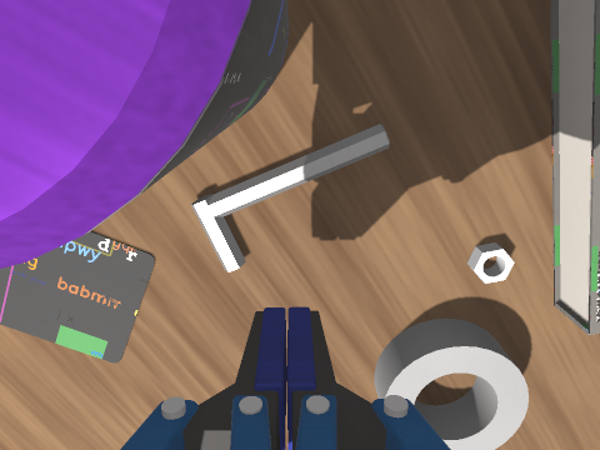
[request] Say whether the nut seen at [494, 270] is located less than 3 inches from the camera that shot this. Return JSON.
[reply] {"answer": false}
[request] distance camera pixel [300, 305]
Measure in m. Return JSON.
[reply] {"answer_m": 0.171}
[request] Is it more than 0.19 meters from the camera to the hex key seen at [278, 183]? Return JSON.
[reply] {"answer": false}
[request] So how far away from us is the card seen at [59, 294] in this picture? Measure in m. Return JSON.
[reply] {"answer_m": 0.167}
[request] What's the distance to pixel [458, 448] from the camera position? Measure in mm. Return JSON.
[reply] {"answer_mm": 172}
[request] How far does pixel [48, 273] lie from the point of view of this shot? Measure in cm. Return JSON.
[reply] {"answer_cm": 16.4}
